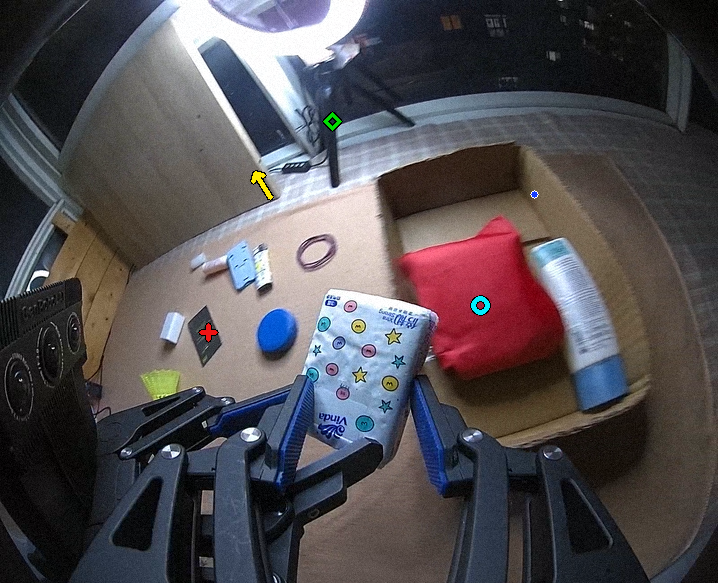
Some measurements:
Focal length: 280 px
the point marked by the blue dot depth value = 23 centimetres
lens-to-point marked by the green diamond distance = 33 centimetres
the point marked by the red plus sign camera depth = 35 centimetres
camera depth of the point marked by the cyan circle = 18 centimetres
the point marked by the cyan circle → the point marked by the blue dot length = 16 centimetres
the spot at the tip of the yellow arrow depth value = 40 centimetres
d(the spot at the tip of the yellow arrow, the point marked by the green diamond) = 16 centimetres
